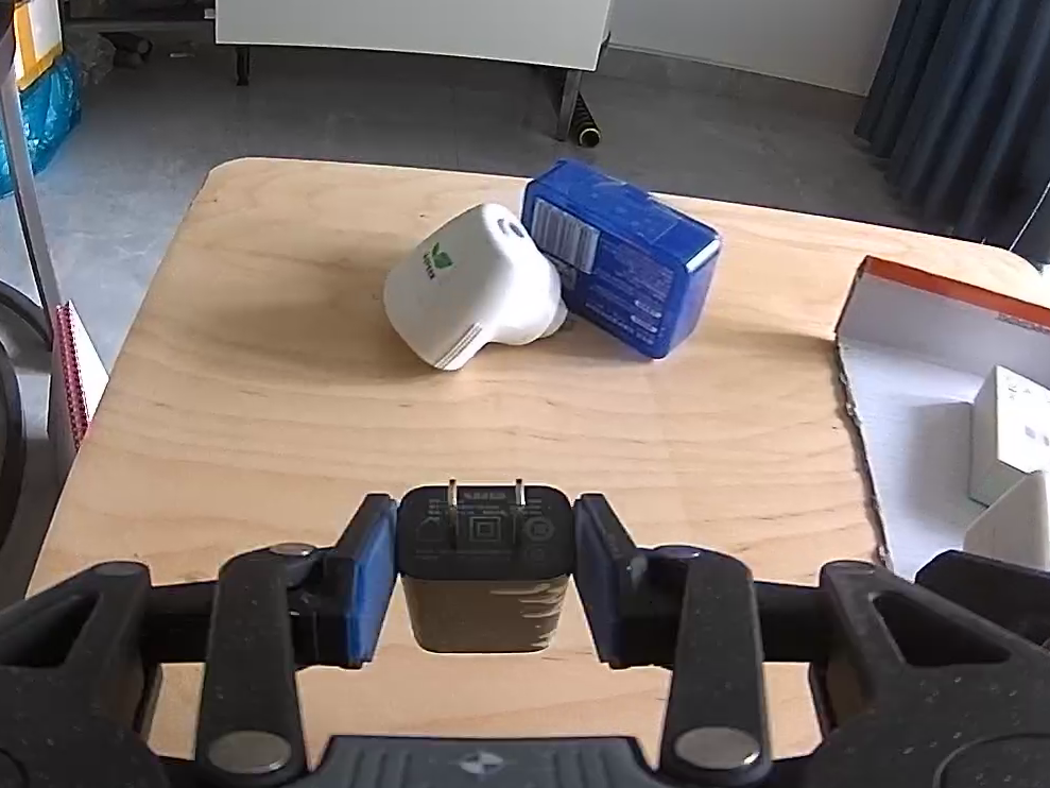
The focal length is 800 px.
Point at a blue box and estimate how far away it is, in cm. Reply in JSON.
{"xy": [622, 263], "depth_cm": 33.1}
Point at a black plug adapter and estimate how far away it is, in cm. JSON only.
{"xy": [484, 565], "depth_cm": 13.1}
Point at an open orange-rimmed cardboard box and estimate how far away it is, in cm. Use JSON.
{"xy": [1011, 321], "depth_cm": 35.2}
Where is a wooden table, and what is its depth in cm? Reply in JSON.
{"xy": [277, 415], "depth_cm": 29.3}
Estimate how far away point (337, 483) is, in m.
0.273
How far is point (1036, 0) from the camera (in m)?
1.030
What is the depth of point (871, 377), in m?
0.354
